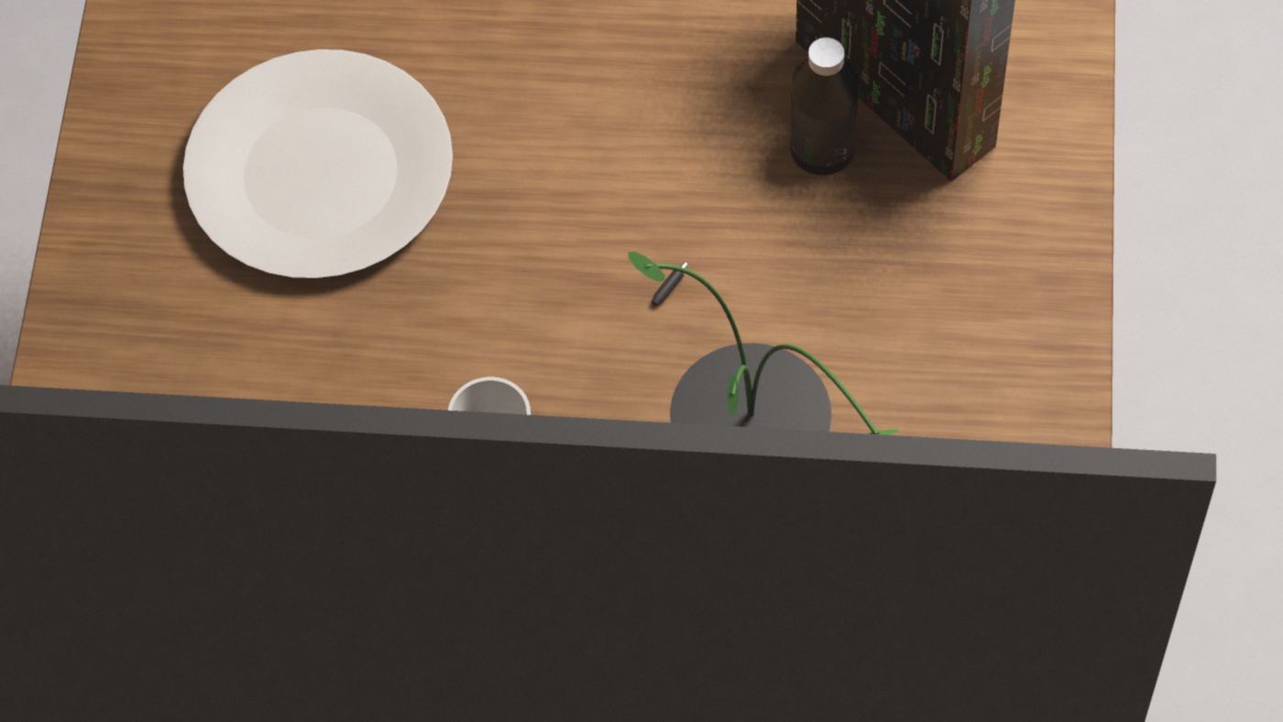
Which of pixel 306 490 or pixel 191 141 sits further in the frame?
pixel 191 141

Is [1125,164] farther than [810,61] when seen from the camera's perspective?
Yes

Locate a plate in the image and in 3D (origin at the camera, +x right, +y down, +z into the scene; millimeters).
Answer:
(317, 163), at (-291, -177, 2820)

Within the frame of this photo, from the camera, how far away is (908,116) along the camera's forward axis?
2.782 m

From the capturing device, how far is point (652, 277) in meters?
2.326

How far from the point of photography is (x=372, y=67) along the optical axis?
2.849 meters

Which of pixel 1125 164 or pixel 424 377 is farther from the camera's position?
pixel 1125 164

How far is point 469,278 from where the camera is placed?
2.763 metres

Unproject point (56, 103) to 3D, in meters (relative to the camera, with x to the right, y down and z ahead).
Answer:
(-0.675, -0.298, 3.625)

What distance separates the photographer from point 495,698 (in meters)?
2.435

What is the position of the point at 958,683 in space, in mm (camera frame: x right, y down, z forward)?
(236, 240, 2339)

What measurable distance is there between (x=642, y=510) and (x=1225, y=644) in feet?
4.281

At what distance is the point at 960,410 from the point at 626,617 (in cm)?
51.8

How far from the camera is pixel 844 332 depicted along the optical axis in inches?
107.34

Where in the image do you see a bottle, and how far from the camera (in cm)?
(824, 110), 271.1 cm

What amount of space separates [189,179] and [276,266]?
12.2 cm

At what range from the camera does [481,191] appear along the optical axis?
280.6cm

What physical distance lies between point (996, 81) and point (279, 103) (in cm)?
64.9

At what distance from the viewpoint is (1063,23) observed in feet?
9.432
